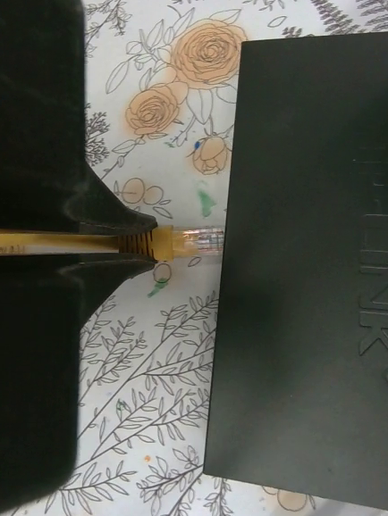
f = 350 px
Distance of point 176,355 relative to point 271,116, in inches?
Roughly 3.9 inches in a straight line.

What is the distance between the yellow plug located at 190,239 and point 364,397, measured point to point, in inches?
It comes to 3.1 inches.

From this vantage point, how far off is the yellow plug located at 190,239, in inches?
I'd estimate 5.4 inches.

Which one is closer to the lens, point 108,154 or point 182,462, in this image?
That's point 182,462.

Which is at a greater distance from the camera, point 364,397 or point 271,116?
Point 271,116.

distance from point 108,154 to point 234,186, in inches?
Roughly 2.9 inches in a straight line.

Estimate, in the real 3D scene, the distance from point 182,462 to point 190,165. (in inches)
4.8 inches or so.

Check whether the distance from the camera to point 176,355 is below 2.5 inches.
no

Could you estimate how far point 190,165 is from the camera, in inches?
It's about 6.3 inches away.

